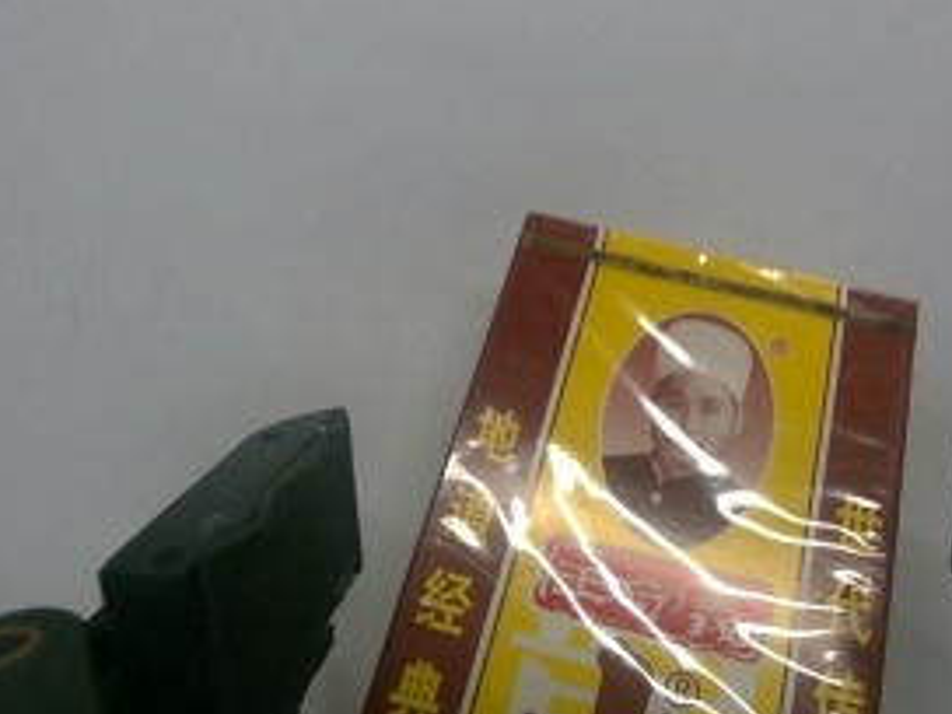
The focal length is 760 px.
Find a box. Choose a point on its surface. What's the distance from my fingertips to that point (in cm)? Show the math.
Where the fingertips would meet: at (649, 464), depth ≈ 11.2 cm
Box: at (635, 652), depth ≈ 8.9 cm
Forward = object depth - fingertip depth = 8.9 - 11.2 = -2.3 cm
Right of the fingertips ≈ -0.3 cm
Down from the fingertips ≈ 2.1 cm
Distance = sqrt(forward^2 + right^2 + down^2) = sqrt((-2.3)^2 + (-0.3)^2 + 2.1^2) = 3.1 cm
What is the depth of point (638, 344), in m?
0.10
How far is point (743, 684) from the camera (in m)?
0.09
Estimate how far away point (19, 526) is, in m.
0.12
